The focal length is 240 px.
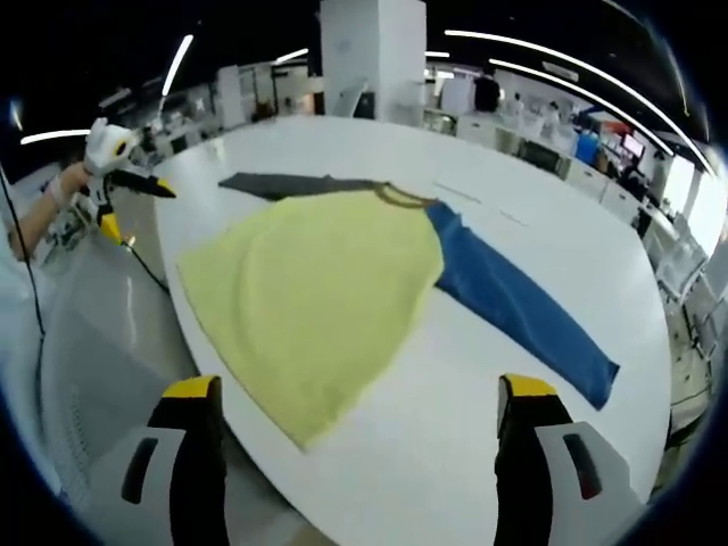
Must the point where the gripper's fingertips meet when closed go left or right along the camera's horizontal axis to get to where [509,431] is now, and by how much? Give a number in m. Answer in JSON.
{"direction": "right", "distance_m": 0.044}

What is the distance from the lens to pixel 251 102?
14.063 ft

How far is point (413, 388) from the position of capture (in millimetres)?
203

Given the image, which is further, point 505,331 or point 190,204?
point 190,204

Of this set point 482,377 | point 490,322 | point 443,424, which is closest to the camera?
point 443,424

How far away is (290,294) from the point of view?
0.946 ft

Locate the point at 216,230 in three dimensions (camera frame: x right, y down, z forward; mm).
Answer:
(-279, -85, 406)

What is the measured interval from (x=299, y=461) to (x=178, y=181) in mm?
991

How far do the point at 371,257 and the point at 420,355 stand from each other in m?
0.155

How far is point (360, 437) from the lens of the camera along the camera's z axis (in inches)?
6.75

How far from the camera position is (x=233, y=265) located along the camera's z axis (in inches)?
12.98

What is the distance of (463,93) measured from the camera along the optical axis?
172.9 centimetres

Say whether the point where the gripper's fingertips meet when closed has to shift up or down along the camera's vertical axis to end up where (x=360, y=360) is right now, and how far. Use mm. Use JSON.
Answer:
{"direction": "down", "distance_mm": 29}

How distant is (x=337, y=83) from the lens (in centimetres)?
247.9

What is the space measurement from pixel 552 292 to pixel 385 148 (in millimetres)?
682

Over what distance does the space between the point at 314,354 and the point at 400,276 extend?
146 millimetres

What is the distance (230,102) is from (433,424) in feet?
20.996

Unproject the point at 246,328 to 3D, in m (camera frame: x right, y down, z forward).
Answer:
(-0.131, 0.062, 0.251)

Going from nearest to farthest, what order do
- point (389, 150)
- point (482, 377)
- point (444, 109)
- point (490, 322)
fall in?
point (482, 377), point (490, 322), point (389, 150), point (444, 109)

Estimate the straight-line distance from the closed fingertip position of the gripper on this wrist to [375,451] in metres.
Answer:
0.099

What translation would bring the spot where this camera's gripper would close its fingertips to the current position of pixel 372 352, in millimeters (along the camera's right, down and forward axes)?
(1, 23, 105)

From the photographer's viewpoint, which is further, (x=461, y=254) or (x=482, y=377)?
(x=461, y=254)

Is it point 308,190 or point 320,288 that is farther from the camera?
point 308,190

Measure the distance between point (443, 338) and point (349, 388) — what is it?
11.1 centimetres

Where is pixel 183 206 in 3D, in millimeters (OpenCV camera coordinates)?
(-476, -183, 507)

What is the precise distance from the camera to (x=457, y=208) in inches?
17.38

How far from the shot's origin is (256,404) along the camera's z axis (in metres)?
0.190
